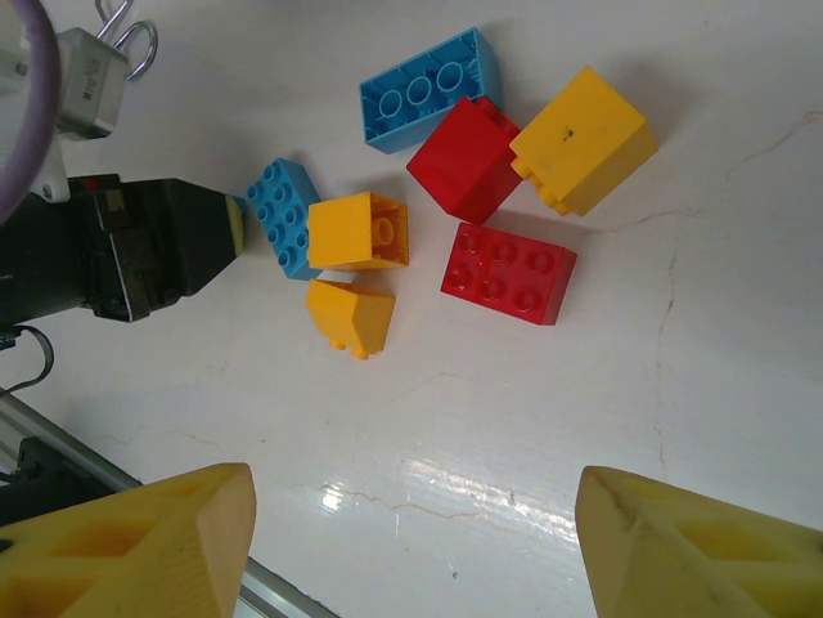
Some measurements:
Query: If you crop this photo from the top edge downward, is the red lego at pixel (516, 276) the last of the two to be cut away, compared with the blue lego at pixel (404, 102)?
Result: Yes.
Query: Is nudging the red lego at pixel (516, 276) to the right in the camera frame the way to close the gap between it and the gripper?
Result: No.
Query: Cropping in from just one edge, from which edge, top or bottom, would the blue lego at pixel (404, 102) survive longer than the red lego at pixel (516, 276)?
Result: Bottom.
